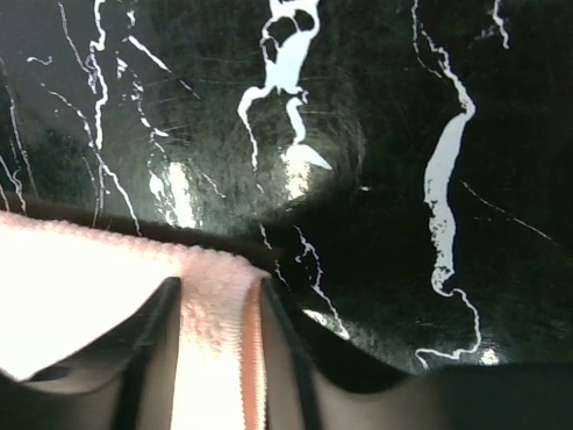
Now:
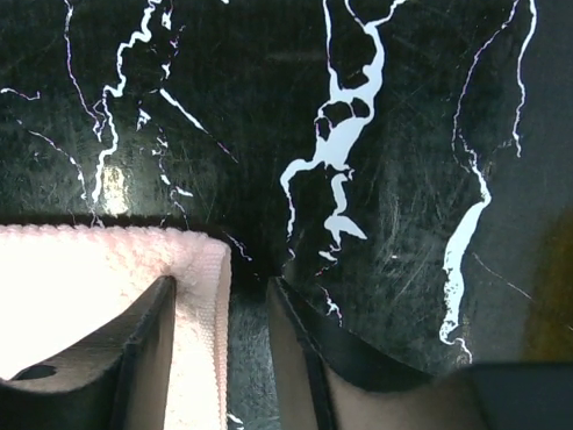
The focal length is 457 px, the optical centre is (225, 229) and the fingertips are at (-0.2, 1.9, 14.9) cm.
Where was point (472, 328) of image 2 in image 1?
[472, 275]
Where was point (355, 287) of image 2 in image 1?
[327, 225]
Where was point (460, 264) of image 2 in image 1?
[447, 195]
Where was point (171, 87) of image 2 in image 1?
[137, 33]
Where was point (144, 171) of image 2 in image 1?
[129, 116]
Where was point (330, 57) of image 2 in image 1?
out of view
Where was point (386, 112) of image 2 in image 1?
[332, 19]
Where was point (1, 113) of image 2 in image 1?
[30, 79]
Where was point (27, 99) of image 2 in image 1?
[44, 64]
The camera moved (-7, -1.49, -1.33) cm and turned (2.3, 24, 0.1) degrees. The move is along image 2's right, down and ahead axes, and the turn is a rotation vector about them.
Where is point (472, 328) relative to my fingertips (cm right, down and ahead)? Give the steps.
Same point in image 1: (472, 275)
Lens distortion: small
With the camera's turn undone = (472, 275) rotated by (-2.3, -24, -0.1) degrees = (261, 287)
Parallax in x = 261 − 472 = -211 px
Pixels from centre = 261 − 225 = 36 px
Depth = (focal length × move right − pixels from centre × move ahead) ÷ parallax = (457 × (-7) − 36 × (-1.33)) ÷ (-211) = (-3199 − (-47.88)) ÷ (-211) = -3151.12 ÷ (-211) = 14.9 cm
Right of the camera = (x − centre x) × depth ÷ focal length = (472 − 225) × 14.9 ÷ 457 = 8.1 cm
Down from the camera = (y − centre y) × depth ÷ focal length = (328 − 229) × 14.9 ÷ 457 = 3.2 cm
From the fingertips = (right, down, depth) − fingertips = (8.1, 3.2, 14.9) − (-0.2, 1.9, 14.9) = (8.3, 1.3, 0.0) cm
Is that point where the fingertips would close? no
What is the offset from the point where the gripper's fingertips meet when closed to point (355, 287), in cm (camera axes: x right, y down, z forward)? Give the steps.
Same point in image 1: (327, 225)
Lens distortion: small
With the camera's turn undone = (327, 225) rotated by (-2.3, -24, -0.1) degrees = (133, 244)
Parallax in x = 133 − 355 = -222 px
Pixels from centre = 133 − 225 = -92 px
Depth = (focal length × move right − pixels from centre × move ahead) ÷ parallax = (457 × (-7) − (-92) × (-1.33)) ÷ (-222) = (-3199 − 122.36) ÷ (-222) = -3321.36 ÷ (-222) = 15.0 cm
Right of the camera = (x − centre x) × depth ÷ focal length = (355 − 225) × 15.0 ÷ 457 = 4.3 cm
Down from the camera = (y − centre y) × depth ÷ focal length = (287 − 229) × 15.0 ÷ 457 = 1.9 cm
From the fingertips = (right, down, depth) − fingertips = (4.3, 1.9, 15.0) − (-0.2, 1.9, 14.9) = (4.5, 0.0, 0.1) cm
Is that point where the fingertips would close? maybe
